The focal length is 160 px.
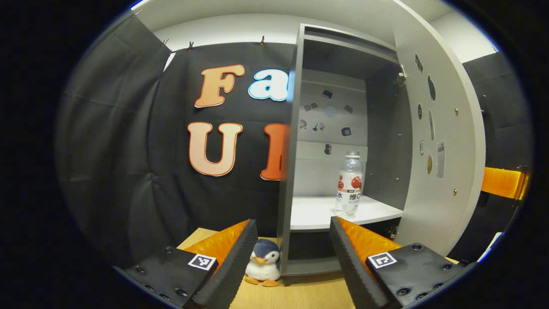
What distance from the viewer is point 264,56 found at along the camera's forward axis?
2.622ft

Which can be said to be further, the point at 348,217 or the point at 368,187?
the point at 368,187

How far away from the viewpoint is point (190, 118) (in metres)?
0.771

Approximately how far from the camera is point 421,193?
0.855 feet

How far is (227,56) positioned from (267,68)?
30.0 centimetres

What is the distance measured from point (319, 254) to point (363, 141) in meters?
0.525

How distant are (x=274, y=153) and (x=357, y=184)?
1.422 feet

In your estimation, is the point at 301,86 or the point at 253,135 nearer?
the point at 301,86

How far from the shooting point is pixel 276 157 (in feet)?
2.367

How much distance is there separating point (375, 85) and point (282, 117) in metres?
0.470

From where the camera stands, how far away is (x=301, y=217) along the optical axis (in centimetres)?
36.1

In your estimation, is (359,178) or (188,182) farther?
(188,182)

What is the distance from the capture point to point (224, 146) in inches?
29.41

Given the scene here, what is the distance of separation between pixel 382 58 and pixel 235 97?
0.712 meters

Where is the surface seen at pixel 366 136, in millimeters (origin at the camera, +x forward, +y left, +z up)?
(589, -389, 86)

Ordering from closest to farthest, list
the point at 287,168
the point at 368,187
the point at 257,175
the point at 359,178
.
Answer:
the point at 287,168 → the point at 359,178 → the point at 368,187 → the point at 257,175

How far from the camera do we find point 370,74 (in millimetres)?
514

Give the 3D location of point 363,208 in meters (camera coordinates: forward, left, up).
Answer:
(0.403, -0.265, -0.191)

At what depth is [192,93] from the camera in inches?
30.65

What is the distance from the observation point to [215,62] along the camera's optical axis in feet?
2.603

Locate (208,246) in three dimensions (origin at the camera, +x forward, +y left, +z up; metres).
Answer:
(0.092, 0.050, -0.076)

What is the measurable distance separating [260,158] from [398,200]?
23.53 inches

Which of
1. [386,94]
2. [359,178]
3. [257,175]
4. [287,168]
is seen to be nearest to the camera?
[287,168]
